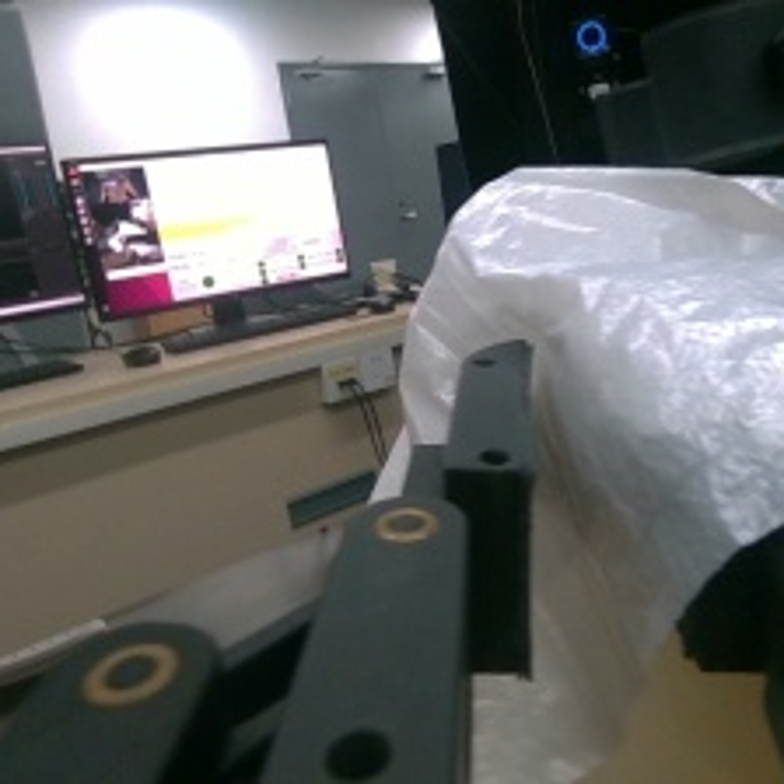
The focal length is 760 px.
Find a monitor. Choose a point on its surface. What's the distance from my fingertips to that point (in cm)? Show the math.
Where the fingertips would meet: at (574, 413), depth ≈ 11.4 cm
Monitor: at (204, 222), depth ≈ 172.5 cm
Forward = object depth − fingertip depth = 172.5 − 11.4 = 161.1 cm
Right of the fingertips ≈ -70.3 cm
Down from the fingertips ≈ -32.9 cm
Distance = √(forward² + right² + down²) = √(161.1² + (-70.3)² + (-32.9)²) = 178.8 cm
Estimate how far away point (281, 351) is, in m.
1.507
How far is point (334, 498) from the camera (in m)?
1.616
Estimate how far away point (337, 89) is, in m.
4.585
